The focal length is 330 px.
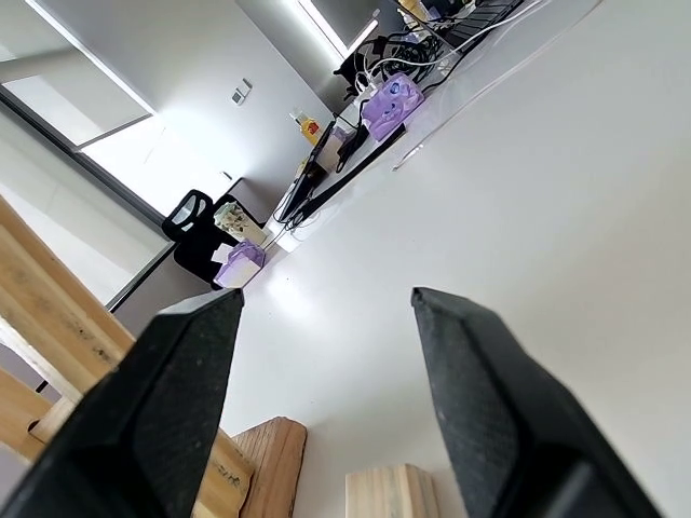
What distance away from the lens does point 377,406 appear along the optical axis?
20.1 cm

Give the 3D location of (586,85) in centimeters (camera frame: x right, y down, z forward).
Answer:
(20.2, -15.5, 26.2)

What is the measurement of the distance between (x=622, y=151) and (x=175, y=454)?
25.9 centimetres

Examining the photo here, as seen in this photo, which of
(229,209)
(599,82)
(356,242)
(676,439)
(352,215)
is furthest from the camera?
(229,209)

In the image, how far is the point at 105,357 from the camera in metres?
0.158

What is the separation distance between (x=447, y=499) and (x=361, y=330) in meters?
0.142

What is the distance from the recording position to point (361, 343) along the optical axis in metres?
0.256

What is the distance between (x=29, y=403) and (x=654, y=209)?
1.279ft

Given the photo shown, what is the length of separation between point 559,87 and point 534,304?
242mm

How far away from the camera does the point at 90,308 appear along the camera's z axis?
15.9cm

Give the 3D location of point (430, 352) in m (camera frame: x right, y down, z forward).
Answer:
(0.026, 0.020, 0.089)

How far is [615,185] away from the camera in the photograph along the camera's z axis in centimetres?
17.8

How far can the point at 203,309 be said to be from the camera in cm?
8.0

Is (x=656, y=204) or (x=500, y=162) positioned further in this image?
(x=500, y=162)

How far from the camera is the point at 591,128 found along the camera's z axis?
0.224m

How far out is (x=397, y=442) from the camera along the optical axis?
17.4 cm

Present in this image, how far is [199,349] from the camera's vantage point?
7.6 cm

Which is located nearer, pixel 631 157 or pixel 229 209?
pixel 631 157

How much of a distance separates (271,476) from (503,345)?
0.614 ft

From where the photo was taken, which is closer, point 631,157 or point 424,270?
point 631,157

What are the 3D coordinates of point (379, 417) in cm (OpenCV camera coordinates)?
(2.6, 8.2, 19.4)

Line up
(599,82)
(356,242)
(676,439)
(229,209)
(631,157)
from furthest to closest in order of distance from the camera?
(229,209)
(356,242)
(599,82)
(631,157)
(676,439)

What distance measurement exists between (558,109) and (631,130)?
90mm
